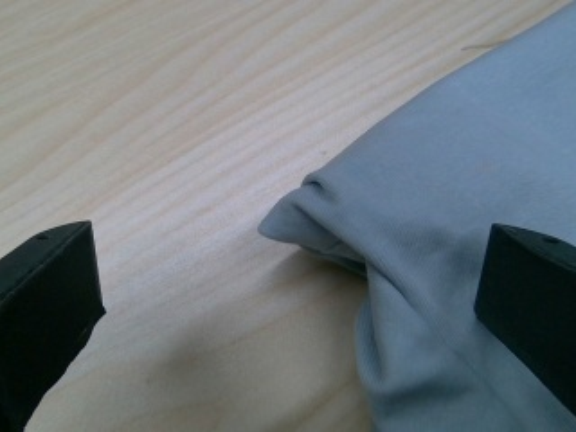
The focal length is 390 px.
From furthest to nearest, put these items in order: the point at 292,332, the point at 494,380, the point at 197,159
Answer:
1. the point at 197,159
2. the point at 292,332
3. the point at 494,380

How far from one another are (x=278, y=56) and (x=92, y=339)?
0.423 feet

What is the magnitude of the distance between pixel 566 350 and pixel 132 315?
0.355ft

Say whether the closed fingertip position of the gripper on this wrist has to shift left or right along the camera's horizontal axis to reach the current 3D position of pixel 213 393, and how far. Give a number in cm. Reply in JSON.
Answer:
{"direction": "left", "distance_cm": 2.0}

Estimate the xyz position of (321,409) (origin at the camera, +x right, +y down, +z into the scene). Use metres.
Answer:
(0.009, 0.053, 0.108)

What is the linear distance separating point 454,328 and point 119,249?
0.336 feet

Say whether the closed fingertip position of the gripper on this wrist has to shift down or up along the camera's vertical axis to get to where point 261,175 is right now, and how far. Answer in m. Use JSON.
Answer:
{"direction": "up", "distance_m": 0.022}

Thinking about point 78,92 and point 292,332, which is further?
point 78,92

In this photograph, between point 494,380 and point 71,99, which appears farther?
point 71,99

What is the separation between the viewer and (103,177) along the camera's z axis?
14.1cm

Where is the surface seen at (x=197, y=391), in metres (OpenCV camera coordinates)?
(-0.026, 0.050, 0.110)

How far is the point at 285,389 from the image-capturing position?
4.33 inches

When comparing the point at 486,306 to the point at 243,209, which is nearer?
the point at 486,306

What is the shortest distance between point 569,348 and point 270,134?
0.108 meters

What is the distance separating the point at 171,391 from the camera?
110mm

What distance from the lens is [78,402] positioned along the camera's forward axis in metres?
0.108

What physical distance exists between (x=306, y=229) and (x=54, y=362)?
0.206 feet

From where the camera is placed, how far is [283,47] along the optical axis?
0.548 feet

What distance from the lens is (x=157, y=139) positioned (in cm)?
14.8

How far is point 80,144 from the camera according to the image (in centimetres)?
14.7

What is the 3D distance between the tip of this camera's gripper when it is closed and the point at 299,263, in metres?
0.015

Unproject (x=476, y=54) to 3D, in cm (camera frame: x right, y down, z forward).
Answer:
(7.3, -6.3, 16.0)

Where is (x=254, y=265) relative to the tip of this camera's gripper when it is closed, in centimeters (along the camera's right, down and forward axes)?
(-1.0, 0.8, 1.2)

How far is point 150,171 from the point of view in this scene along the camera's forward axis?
5.57 inches

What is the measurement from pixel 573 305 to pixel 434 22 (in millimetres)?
139

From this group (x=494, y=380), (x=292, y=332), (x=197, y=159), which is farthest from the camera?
(x=197, y=159)

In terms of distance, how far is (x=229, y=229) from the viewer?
13.1 cm
